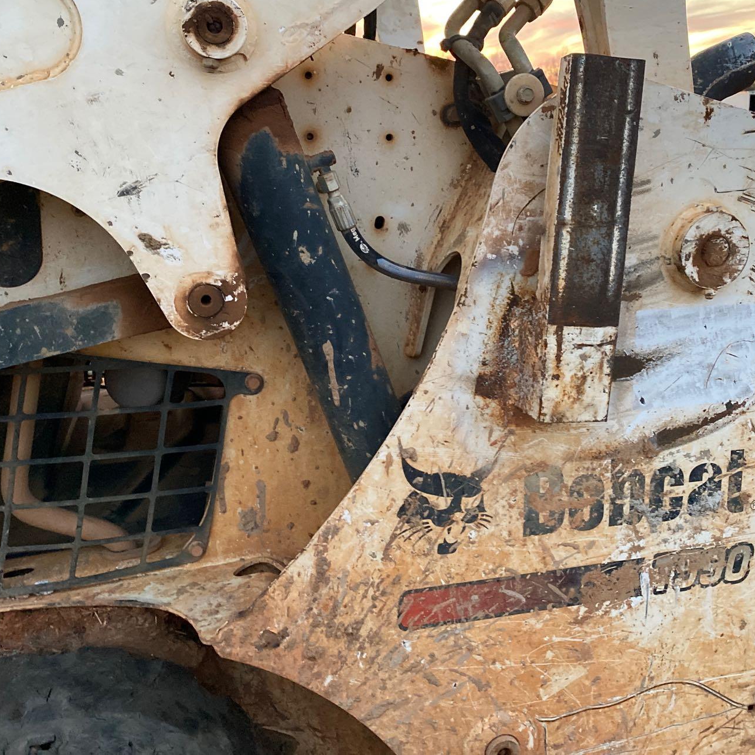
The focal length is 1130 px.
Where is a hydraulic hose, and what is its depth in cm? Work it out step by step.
Pixel: (361, 244)
Endpoints: (315, 182), (451, 288)
Apparent size = sqrt((451 - 315)^2 + (288 - 182)^2) = 172 px
Physical size ≈ 22.0 cm
Depth = focal length * physical size / apparent size = 1130 * 22.0 / 172 = 144.5 cm
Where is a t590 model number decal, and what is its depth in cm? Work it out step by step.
Pixel: (575, 587)
Endpoints: (399, 612), (751, 559)
Apparent size = sqrt((751 - 399)^2 + (612 - 559)^2) = 356 px
Physical size ≈ 43.7 cm
Depth = focal length * physical size / apparent size = 1130 * 43.7 / 356 = 138.7 cm
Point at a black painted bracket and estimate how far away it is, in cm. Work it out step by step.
Pixel: (308, 274)
Endpoints: (248, 102), (371, 457)
Apparent size = sqrt((371 - 248)^2 + (457 - 102)^2) = 376 px
Physical size ≈ 46.3 cm
Depth = focal length * physical size / apparent size = 1130 * 46.3 / 376 = 139.1 cm
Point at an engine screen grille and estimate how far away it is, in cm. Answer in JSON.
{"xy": [73, 475], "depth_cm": 157.5}
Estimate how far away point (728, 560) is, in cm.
144.2
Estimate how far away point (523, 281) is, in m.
1.314
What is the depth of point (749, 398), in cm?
140.7
